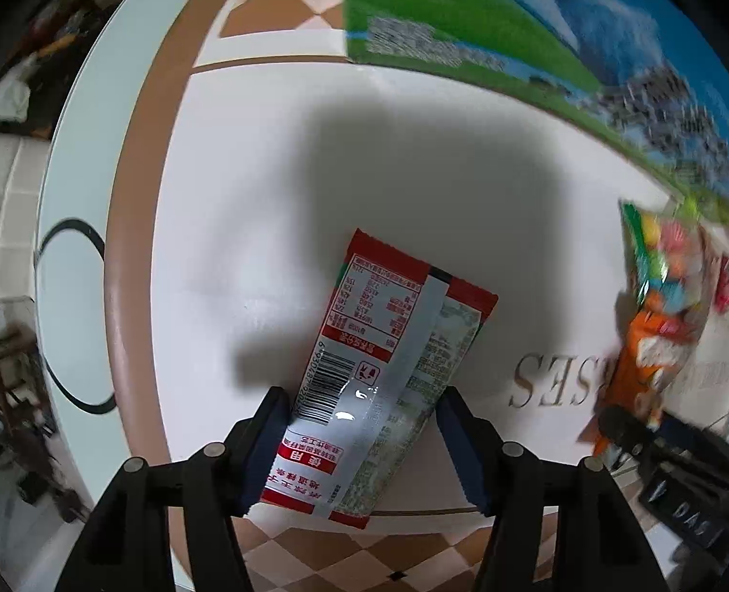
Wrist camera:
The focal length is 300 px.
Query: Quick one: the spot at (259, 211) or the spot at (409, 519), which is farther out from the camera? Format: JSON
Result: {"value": "spot at (409, 519)"}
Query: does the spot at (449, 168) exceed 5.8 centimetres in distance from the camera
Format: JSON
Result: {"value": true}
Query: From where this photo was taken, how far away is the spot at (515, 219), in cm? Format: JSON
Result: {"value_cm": 10.2}
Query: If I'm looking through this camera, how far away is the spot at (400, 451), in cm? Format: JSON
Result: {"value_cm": 10.8}
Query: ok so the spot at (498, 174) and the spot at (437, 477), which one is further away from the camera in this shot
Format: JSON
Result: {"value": "spot at (437, 477)"}
